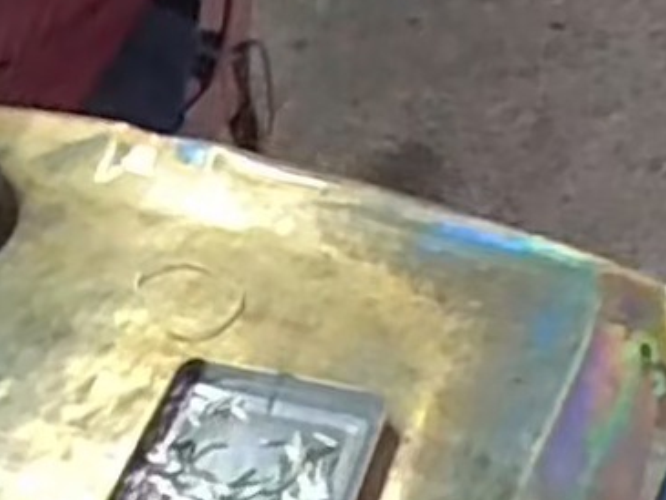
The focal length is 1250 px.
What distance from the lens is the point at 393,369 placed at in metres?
0.563

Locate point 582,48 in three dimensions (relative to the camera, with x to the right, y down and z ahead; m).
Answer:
(0.354, -0.286, 1.793)

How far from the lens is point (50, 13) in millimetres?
903

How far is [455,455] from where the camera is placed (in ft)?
1.701

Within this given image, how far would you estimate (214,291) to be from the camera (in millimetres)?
616

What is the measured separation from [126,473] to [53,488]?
0.100 ft

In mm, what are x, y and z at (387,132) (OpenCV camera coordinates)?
(75, -161, 1727)

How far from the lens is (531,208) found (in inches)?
59.31

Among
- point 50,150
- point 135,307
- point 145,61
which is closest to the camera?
point 135,307

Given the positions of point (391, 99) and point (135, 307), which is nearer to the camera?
point (135, 307)

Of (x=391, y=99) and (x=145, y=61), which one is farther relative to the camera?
(x=391, y=99)

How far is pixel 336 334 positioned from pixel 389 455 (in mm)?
79

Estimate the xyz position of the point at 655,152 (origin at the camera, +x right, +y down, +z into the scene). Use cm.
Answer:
(40.3, -12.2, 157.9)

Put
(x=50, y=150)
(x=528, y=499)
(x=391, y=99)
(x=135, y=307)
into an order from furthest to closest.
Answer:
(x=391, y=99) → (x=50, y=150) → (x=135, y=307) → (x=528, y=499)

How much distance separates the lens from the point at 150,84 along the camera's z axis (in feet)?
3.173

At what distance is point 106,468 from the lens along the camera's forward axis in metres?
0.525

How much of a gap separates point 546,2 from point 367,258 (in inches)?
55.29

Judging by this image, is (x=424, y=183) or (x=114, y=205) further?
(x=424, y=183)

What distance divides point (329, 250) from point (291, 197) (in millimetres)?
41

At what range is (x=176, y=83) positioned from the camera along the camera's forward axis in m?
0.980

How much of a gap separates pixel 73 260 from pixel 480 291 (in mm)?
208

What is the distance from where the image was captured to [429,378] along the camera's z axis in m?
0.556

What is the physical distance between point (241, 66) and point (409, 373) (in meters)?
0.596
